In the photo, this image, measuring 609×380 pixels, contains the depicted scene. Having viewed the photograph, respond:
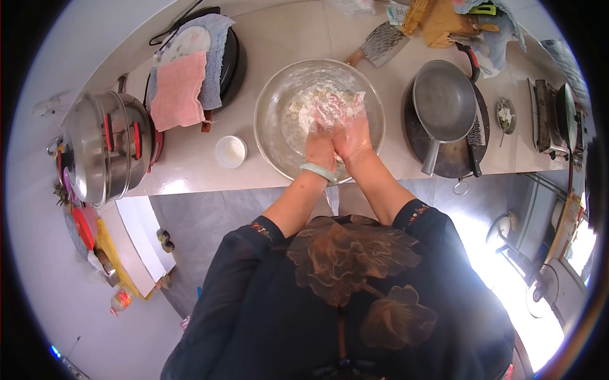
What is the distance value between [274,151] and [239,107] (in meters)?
0.17

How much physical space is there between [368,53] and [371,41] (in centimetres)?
4.3

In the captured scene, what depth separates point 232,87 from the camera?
431mm

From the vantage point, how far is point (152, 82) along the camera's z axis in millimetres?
360

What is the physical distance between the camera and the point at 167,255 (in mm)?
1443

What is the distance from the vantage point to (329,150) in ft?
1.17

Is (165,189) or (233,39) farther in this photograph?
(165,189)

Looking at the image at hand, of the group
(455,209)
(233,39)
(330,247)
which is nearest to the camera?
(330,247)

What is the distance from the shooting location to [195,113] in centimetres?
36.6

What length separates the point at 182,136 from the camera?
53.8 centimetres

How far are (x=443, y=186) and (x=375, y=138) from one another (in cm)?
100.8

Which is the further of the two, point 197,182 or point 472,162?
point 197,182

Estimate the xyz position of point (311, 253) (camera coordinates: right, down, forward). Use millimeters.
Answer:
(11, 84, 234)

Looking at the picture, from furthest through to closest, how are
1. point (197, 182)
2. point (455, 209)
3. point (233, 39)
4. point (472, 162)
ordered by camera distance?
point (455, 209) → point (197, 182) → point (472, 162) → point (233, 39)

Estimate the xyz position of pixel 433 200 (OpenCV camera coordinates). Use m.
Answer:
(0.877, 0.100, 1.097)

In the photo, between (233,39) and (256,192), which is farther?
(256,192)

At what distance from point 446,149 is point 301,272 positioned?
50.0cm

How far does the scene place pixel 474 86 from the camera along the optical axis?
0.36 metres

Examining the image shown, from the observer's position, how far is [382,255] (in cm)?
21.3

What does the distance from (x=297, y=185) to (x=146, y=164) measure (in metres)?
0.47

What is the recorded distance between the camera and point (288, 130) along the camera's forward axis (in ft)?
1.71

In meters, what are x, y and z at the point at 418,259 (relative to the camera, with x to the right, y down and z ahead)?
(0.149, 0.095, 0.204)

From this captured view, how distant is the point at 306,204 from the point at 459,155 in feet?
1.55
